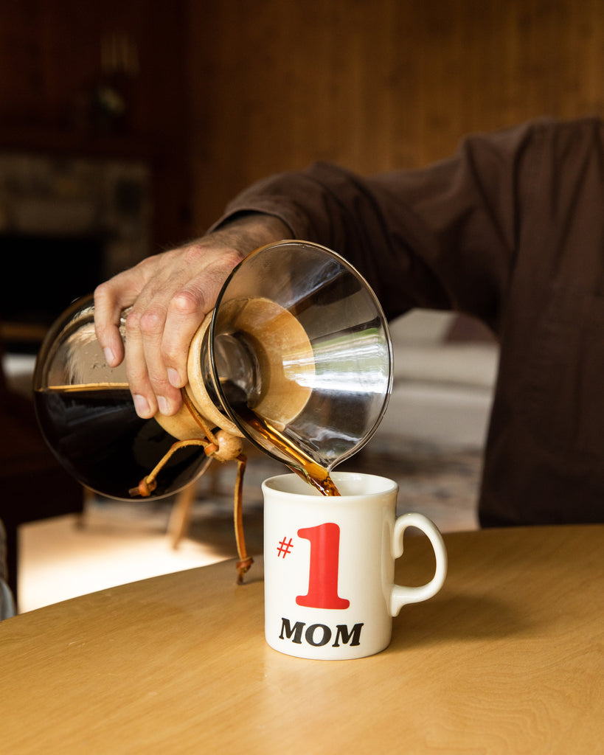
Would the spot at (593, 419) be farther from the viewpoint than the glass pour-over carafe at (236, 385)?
Yes.
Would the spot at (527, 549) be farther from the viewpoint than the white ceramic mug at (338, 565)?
Yes.
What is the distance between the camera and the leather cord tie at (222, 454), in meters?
Looks like 0.802m.
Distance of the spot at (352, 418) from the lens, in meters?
Maybe 0.828m.
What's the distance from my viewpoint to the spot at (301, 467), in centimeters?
I'd estimate 77.8cm.
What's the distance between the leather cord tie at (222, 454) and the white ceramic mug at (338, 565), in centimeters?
Approximately 10.4cm.
